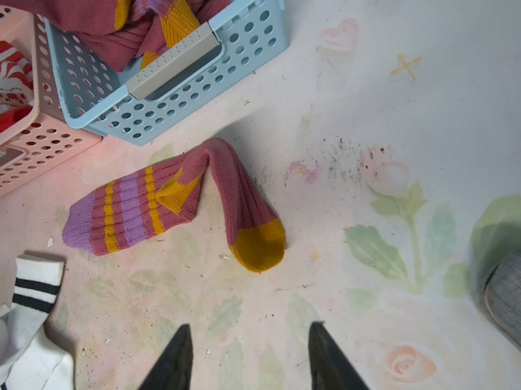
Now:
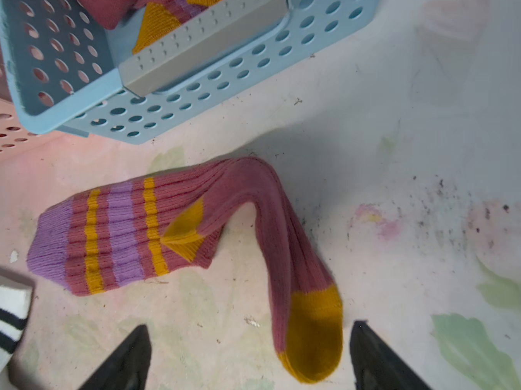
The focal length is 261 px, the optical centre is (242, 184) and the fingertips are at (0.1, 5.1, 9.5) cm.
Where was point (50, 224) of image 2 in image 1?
[79, 209]
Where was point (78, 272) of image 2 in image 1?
[99, 237]
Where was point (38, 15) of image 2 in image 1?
[76, 65]
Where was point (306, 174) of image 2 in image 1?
[255, 149]
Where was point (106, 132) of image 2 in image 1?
[118, 133]
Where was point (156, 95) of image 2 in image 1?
[150, 102]
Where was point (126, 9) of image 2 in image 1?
[130, 58]
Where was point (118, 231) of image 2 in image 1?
[128, 207]
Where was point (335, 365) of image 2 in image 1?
[277, 263]
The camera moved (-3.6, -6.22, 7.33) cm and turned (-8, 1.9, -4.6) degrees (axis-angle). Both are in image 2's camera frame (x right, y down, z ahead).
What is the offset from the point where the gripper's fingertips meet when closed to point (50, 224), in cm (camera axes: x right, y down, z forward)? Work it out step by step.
Same point in image 1: (79, 209)
Lens distortion: small
With the camera's turn undone = (79, 209) rotated by (8, -1.9, 4.6) degrees = (67, 159)
Shift in y = 159 - 224 = -65 px
Pixels from centre = 159 - 184 = -25 px
Depth = (focal length * move down - pixels from centre * move ahead) / shift = (261 * (-6.22) - (-25) * 7.33) / (-65) = (-1623.42 - (-183.25)) / (-65) = -1440.17 / (-65) = 22.2 cm
Right of the camera: about -16.4 cm
Down from the camera: about 3.2 cm
Offset = (right, down, depth) - fingertips = (-16.4, 3.2, 22.2) - (0.1, 5.1, 9.5) = (-16.5, -1.9, 12.7) cm
Is that point where the fingertips would close? no
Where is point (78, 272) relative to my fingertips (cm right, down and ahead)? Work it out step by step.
Same point in image 1: (99, 237)
Lens distortion: small
With the camera's turn undone = (99, 237) rotated by (8, -1.9, 4.6) degrees = (87, 189)
Shift in y = 189 - 272 = -83 px
Pixels from centre = 189 - 184 = 5 px
Depth = (focal length * move down - pixels from centre * move ahead) / shift = (261 * (-6.22) - 5 * 7.33) / (-83) = (-1623.42 - 36.65) / (-83) = -1660.07 / (-83) = 20.0 cm
Right of the camera: about -12.6 cm
Down from the camera: about 6.3 cm
Offset = (right, down, depth) - fingertips = (-12.6, 6.3, 20.0) - (0.1, 5.1, 9.5) = (-12.7, 1.2, 10.5) cm
Is that point where the fingertips would close? no
